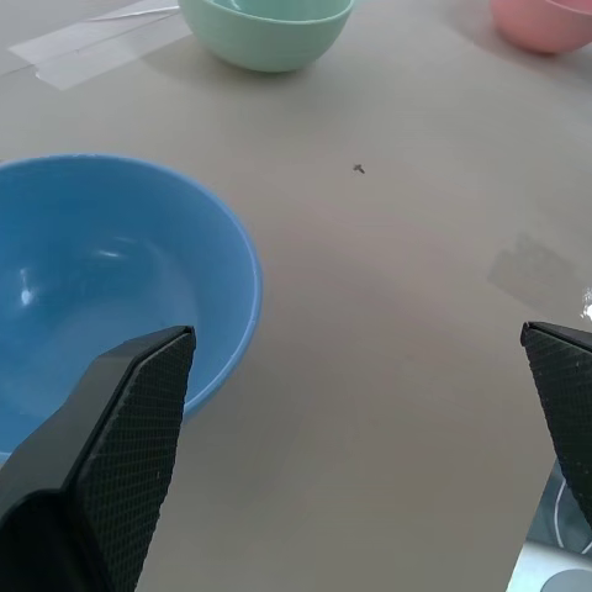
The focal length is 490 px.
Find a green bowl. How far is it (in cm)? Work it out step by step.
Position in the image: (268, 30)
Endpoints: (196, 36), (337, 36)
Apparent span = 337 - 196 = 141 px
Actual span ≈ 10.0 cm
Depth = focal length × actual span / apparent span = 490 × 10.0 / 141 = 34.8 cm
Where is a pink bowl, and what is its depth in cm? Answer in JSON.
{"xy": [556, 22], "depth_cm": 44.4}
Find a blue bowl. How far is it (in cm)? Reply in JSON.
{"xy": [70, 284], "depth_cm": 21.2}
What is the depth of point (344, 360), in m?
0.229
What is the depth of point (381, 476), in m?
0.201
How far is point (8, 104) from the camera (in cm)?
29.6
